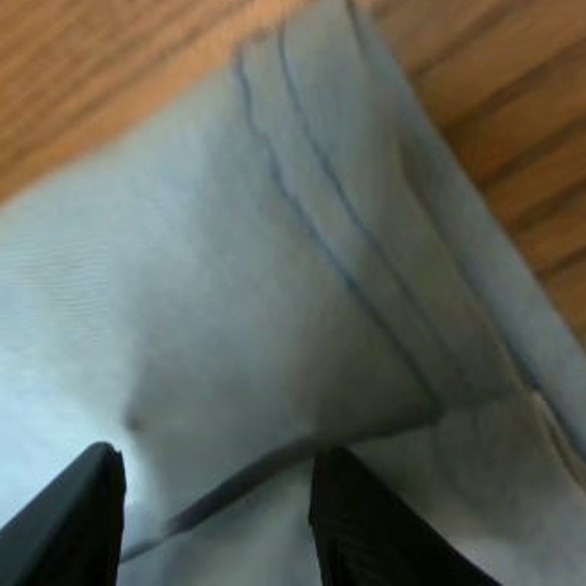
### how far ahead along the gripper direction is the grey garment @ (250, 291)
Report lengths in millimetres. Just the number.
25

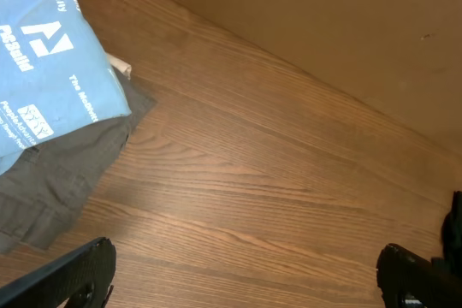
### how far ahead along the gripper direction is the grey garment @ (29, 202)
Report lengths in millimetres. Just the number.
200

